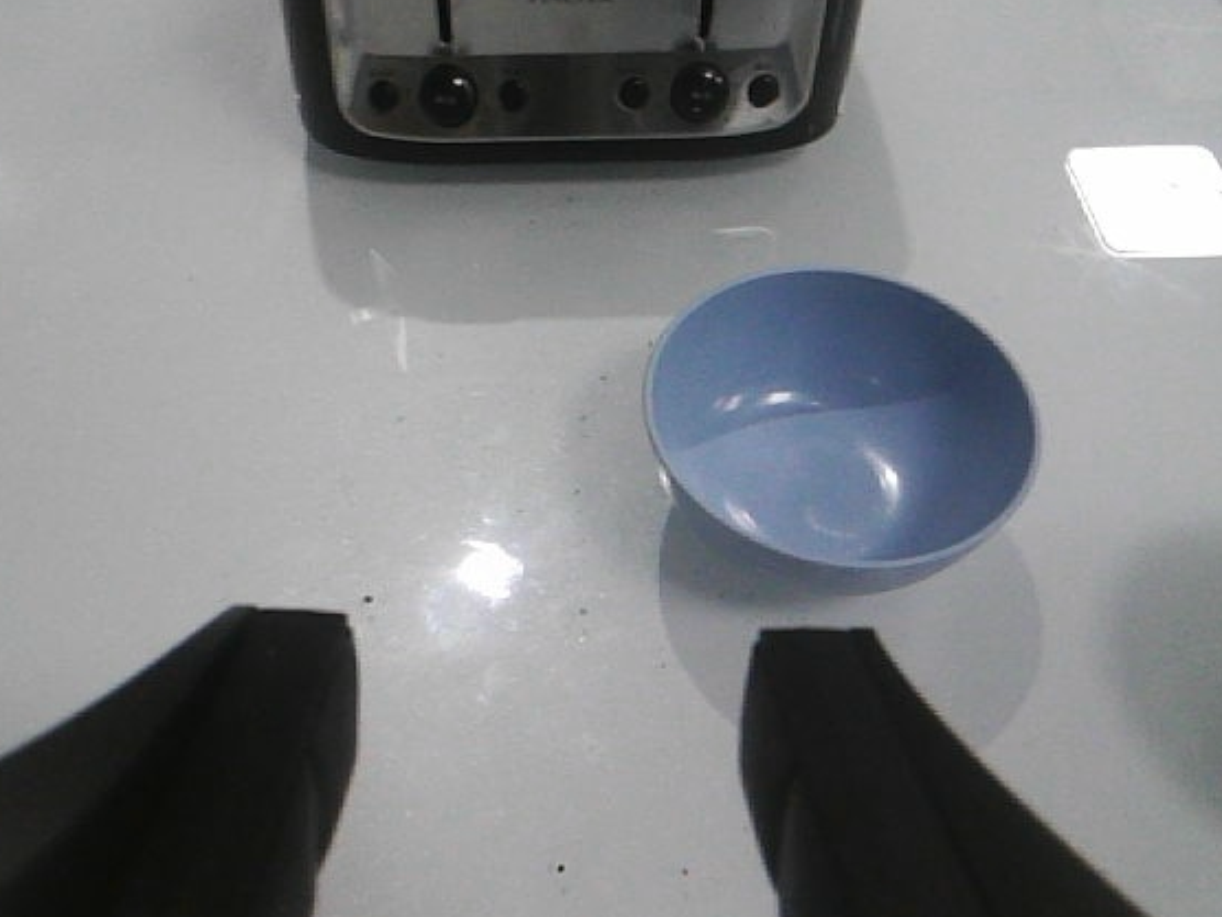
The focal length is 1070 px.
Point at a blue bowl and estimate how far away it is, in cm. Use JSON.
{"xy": [840, 427], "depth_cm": 42.6}
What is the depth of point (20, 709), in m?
0.366
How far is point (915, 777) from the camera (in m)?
0.088
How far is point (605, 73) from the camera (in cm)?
49.2
